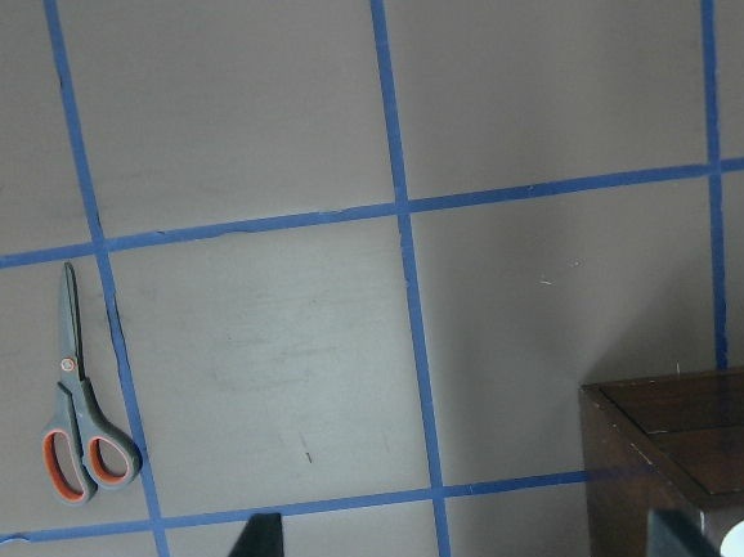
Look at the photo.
Tell me which way, left or right, the TCP should go for the scissors near x=79, y=425.
Horizontally, the scissors near x=79, y=425 is offset from the gripper to the left.

Question for the scene: gripper goes 10cm ahead in its facing direction — is the scissors near x=79, y=425 still beyond it? (Y/N)
Y

